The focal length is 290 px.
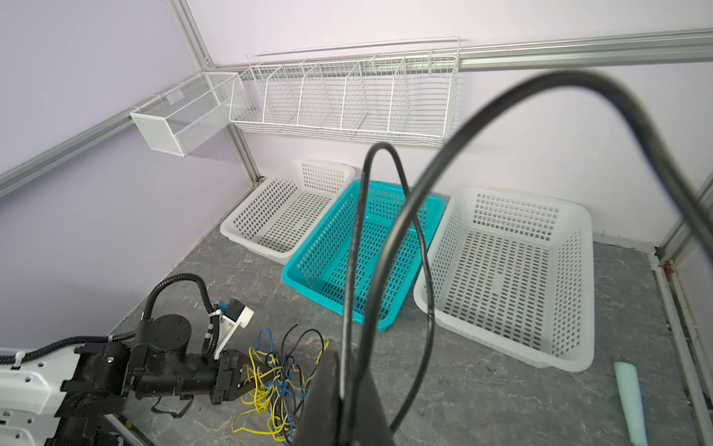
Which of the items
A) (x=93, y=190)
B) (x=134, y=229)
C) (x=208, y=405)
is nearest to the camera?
(x=208, y=405)

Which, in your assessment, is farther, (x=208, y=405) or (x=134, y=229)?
(x=134, y=229)

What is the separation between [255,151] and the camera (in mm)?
1049

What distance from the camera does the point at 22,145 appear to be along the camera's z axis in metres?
0.544

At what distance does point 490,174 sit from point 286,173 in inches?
23.68

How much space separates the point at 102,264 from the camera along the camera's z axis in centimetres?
71.3

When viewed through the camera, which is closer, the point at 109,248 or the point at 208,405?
the point at 208,405

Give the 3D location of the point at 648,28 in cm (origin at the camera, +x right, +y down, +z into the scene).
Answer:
(45.7, -28.7, 45.9)

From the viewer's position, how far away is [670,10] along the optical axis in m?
0.437

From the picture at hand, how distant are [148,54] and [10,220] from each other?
470 mm

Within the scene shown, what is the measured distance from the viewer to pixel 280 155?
1.007 m

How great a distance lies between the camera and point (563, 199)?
0.704m

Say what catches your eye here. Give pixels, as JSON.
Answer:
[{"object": "black strand", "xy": [382, 267]}]

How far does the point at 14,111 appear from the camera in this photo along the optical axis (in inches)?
20.63

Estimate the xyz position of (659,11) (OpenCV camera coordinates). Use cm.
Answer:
(45.8, -30.1, 44.1)

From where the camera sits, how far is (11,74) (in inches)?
20.01

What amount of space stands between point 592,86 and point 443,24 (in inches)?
24.19

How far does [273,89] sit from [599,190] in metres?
0.844
